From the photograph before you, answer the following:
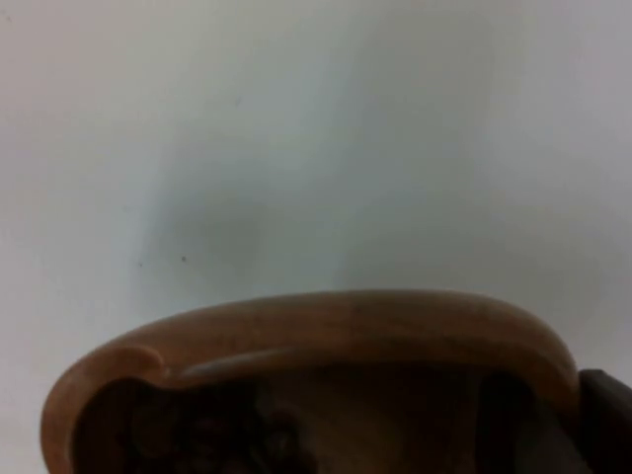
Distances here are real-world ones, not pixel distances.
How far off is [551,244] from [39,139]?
0.531 feet

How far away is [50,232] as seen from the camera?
0.597 feet

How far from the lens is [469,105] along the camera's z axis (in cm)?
19.3

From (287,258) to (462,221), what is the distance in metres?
0.057

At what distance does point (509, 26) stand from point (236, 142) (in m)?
0.095

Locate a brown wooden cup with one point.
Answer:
(326, 326)

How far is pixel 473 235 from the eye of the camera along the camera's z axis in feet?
0.631

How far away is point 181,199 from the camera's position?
0.608 ft

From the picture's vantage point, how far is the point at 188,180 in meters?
0.186

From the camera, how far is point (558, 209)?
7.67 inches

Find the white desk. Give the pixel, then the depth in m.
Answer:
(296, 128), 0.189 m

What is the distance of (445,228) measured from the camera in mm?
192

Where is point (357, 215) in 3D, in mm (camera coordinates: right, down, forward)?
(14, -12, 190)

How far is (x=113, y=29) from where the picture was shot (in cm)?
18.5

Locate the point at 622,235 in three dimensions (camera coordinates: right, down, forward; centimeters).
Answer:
(9.9, -0.6, 19.6)

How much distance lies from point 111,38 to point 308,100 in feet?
0.206
